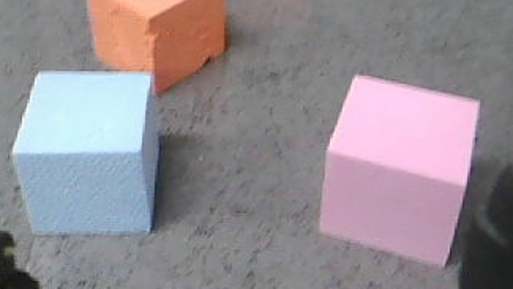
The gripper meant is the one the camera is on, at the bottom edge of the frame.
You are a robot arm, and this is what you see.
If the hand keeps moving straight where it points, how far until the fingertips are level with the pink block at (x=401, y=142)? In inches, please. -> 8.9 in
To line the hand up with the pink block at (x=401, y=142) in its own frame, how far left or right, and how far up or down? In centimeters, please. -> right: 7.5 cm and down: 8.7 cm
